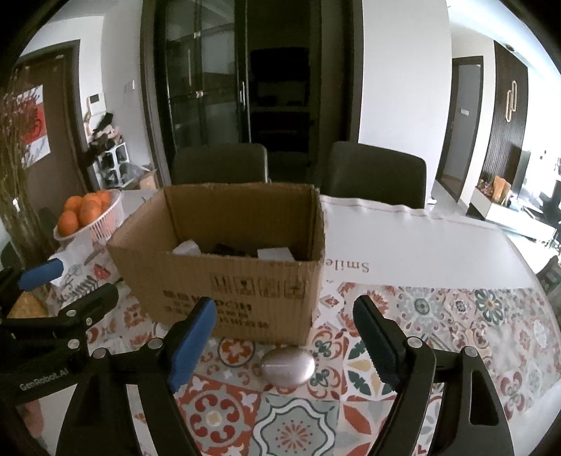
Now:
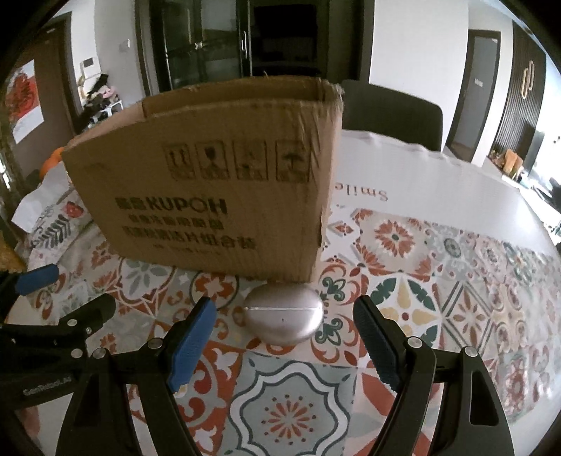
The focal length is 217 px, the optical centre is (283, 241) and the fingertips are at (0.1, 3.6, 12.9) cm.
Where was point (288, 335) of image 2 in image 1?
[291, 381]
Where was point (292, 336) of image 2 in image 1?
[294, 382]
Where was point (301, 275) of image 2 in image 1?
[299, 341]
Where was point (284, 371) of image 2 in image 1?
[290, 404]
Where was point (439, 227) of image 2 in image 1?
[412, 290]
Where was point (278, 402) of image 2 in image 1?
[286, 425]
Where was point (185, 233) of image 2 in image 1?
[219, 317]
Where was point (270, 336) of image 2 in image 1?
[279, 382]
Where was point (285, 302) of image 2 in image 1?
[289, 360]
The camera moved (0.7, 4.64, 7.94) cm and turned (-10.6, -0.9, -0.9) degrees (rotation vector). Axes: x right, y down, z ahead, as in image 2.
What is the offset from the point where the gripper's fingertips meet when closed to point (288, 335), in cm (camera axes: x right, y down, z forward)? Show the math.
Same point in image 1: (291, 381)
Lens distortion: too large to triangulate
Estimated depth ≈ 15.2 cm
Right of the camera ≈ 0.3 cm
Down from the camera ≈ 7.0 cm
Offset = (right, down, depth) - fingertips = (0.3, 7.0, 15.2) - (0.1, 3.6, 12.9) = (0.2, 3.4, 2.3) cm
Between the fingers? no
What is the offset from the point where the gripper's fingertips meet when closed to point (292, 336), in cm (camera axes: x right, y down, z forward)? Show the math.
Same point in image 1: (294, 382)
Lens distortion: too large to triangulate
Estimated depth ≈ 15.2 cm
Right of the camera ≈ 0.7 cm
Down from the camera ≈ 7.1 cm
Offset = (right, down, depth) - fingertips = (0.7, 7.1, 15.2) - (0.1, 3.6, 12.9) = (0.6, 3.5, 2.3) cm
Between the fingers? no
